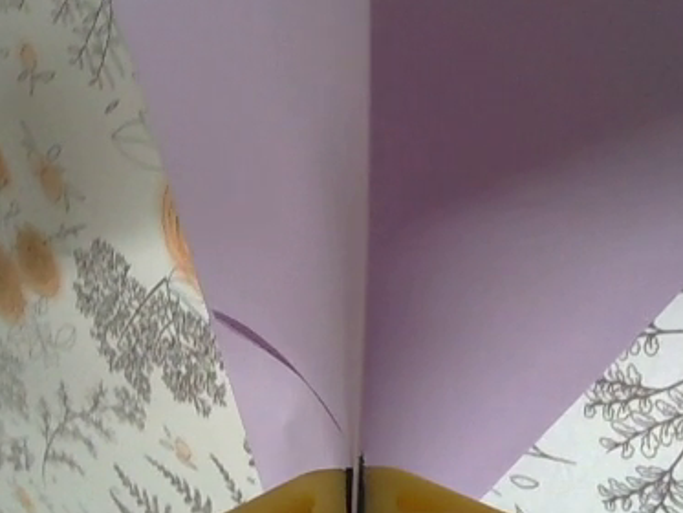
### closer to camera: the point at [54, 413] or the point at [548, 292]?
the point at [548, 292]

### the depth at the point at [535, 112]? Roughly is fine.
approx. 125mm

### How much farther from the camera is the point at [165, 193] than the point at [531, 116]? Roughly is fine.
approx. 80mm

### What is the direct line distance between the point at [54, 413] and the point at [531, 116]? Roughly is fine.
approx. 263mm

